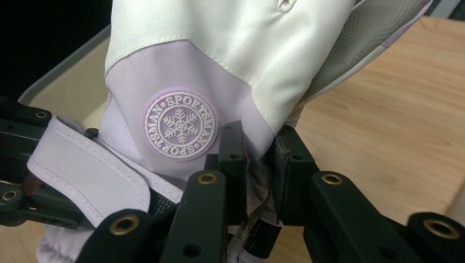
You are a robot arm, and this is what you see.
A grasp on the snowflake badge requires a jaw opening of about 2.6 cm.
